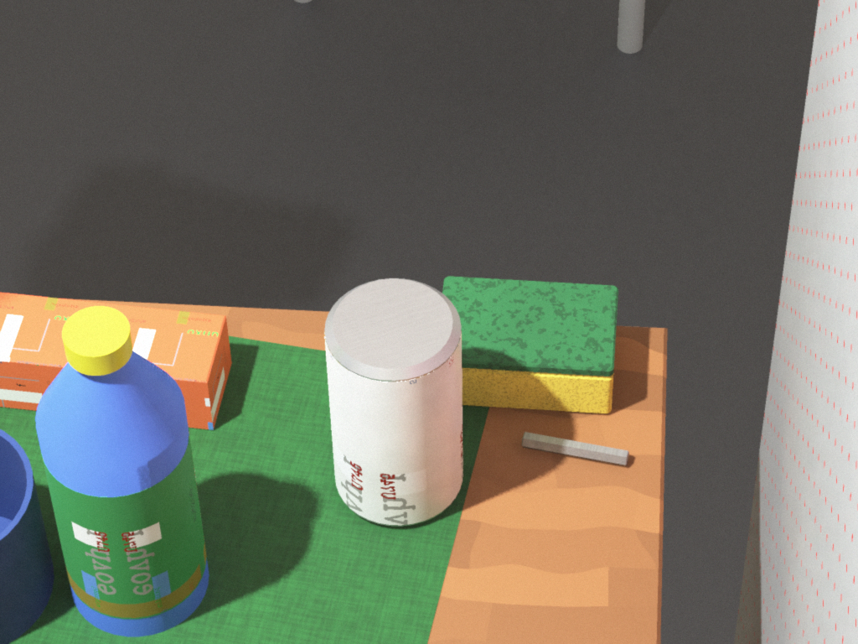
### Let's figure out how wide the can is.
0.06 metres

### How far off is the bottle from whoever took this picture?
1.12 metres

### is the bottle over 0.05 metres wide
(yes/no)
Yes

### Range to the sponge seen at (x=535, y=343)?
1.29 metres

